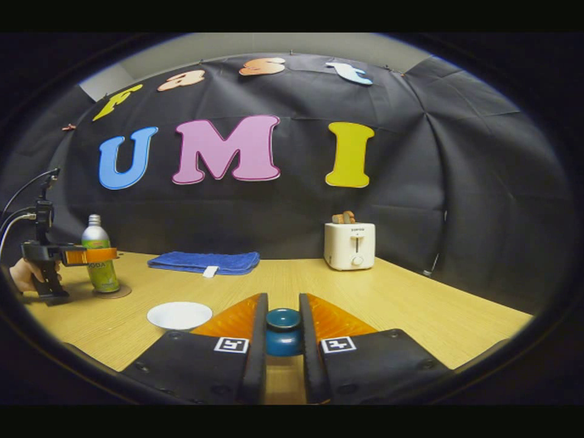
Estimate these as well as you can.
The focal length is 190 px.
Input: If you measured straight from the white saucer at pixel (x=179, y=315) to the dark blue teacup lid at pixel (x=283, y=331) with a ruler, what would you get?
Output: 17.2cm
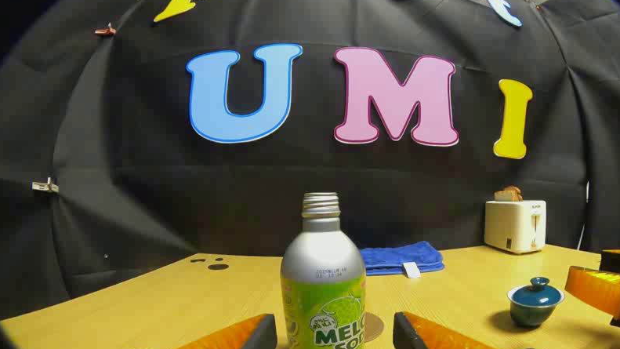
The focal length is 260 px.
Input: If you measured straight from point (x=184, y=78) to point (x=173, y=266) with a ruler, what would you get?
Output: 52.6cm
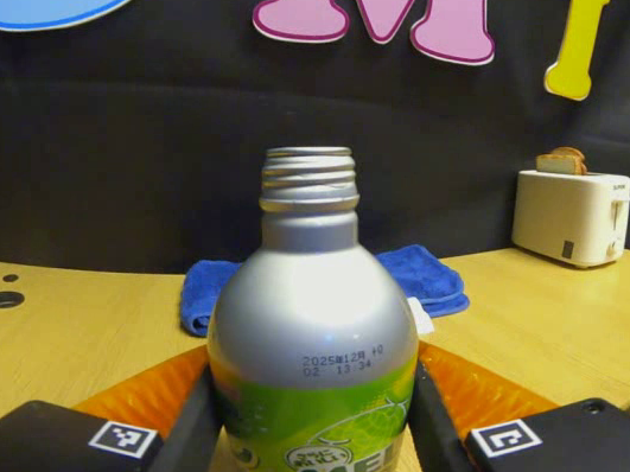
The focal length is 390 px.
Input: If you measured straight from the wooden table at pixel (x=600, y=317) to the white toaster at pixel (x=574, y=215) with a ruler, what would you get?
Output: 21.3cm
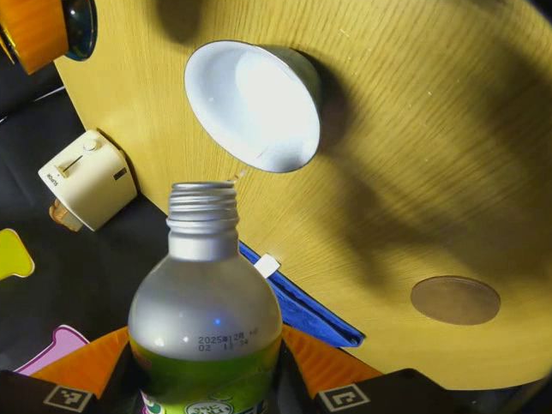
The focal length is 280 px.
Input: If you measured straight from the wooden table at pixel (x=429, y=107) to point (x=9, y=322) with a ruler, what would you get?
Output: 62.6cm
